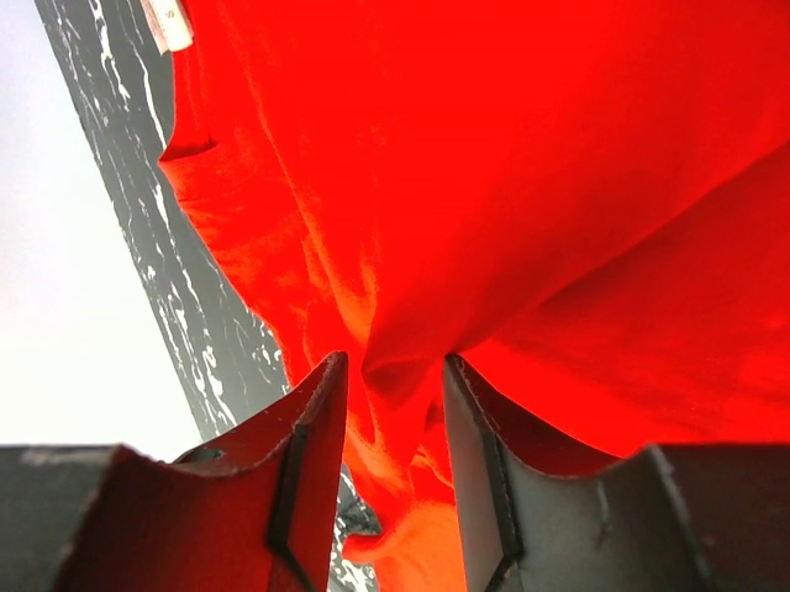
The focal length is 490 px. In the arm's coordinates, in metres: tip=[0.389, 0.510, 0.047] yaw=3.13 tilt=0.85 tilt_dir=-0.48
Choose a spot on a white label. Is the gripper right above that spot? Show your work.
White label: pixel (161, 24)
Spot straight below the gripper: (394, 364)
Gap right in the picture: about -0.130 m
Gap up in the picture: about 0.092 m
Picture right, in the arm's axes = (cos(yaw), sin(yaw)) = (cos(3.13), sin(3.13)) = (-1.000, 0.012)
Picture up, in the arm's axes = (-sin(yaw), cos(yaw)) = (-0.012, -1.000)
Move = gap right * picture right + gap up * picture up = -0.130 * (-1.000, 0.012) + 0.092 * (-0.012, -1.000) = (0.129, -0.094) m
New position = tip + move = (0.389, 0.510) + (0.129, -0.094) = (0.518, 0.416) m
Distance to move = sqrt(0.129^2 + (-0.094)^2) = 0.160 m
Lined up (within 0.02 m)? 0.160 >= 0.02, so no
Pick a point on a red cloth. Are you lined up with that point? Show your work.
Red cloth: pixel (538, 190)
Spot straight below the gripper: (394, 364)
Gap right in the picture: about 0.029 m
Gap up in the picture: about 0.055 m
Picture right, in the arm's axes = (cos(yaw), sin(yaw)) = (cos(3.13), sin(3.13)) = (-1.000, 0.012)
Picture up, in the arm's axes = (-sin(yaw), cos(yaw)) = (-0.012, -1.000)
Move = gap right * picture right + gap up * picture up = 0.029 * (-1.000, 0.012) + 0.055 * (-0.012, -1.000) = (-0.030, -0.055) m
New position = tip + move = (0.389, 0.510) + (-0.030, -0.055) = (0.359, 0.455) m
Distance to move = sqrt((-0.030)^2 + (-0.055)^2) = 0.063 m
Lined up (within 0.02 m)? 0.063 >= 0.02, so no
